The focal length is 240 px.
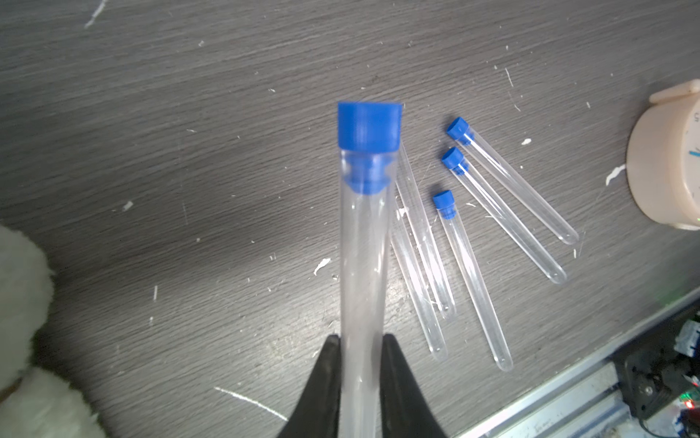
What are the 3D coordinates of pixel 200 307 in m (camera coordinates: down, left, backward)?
(0.062, 0.107, -0.170)

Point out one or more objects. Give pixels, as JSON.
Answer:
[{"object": "test tube", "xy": [363, 265]}]

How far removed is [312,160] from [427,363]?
7.18 inches

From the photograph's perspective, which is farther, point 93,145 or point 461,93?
point 461,93

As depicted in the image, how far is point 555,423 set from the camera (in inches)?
9.18

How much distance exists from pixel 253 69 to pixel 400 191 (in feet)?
0.45

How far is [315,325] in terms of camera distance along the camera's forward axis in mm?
186

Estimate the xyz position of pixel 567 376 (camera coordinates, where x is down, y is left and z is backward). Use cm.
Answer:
(14.9, -20.6, -23.6)

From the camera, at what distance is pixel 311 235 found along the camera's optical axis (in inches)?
7.26

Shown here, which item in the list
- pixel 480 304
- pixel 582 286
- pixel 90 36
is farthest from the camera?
pixel 582 286

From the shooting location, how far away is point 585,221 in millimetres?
238

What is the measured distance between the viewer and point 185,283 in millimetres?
167

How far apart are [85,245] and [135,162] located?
0.06 metres

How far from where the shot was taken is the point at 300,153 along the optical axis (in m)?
0.18

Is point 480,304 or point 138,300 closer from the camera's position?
point 138,300

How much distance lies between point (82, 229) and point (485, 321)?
1.000ft

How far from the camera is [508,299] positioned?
221mm

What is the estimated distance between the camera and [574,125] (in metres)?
0.23
